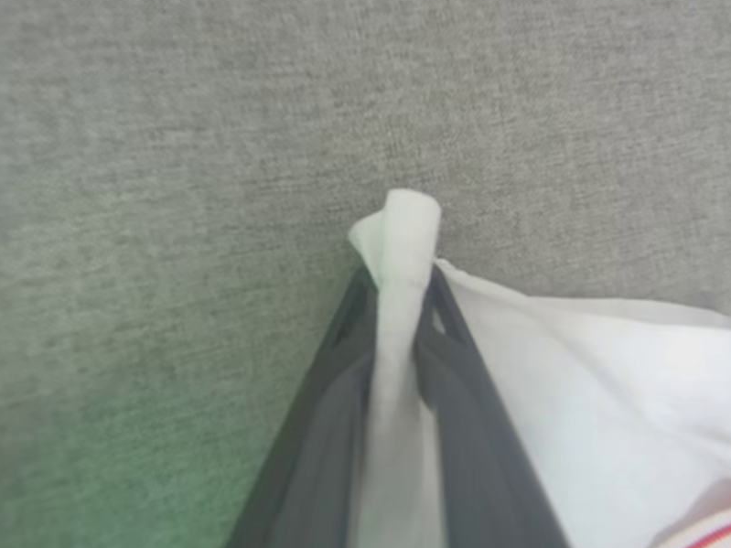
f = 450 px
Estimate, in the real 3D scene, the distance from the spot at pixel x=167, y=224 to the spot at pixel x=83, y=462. 44 millimetres
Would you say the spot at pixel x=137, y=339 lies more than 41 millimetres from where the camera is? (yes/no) yes
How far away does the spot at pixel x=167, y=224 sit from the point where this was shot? 81 millimetres
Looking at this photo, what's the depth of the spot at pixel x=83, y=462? 84 millimetres
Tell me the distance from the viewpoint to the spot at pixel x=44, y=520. 84 millimetres
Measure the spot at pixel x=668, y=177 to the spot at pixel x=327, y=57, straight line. 78 millimetres
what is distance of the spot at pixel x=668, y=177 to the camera 93 millimetres
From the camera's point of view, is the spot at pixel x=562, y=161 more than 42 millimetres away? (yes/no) yes
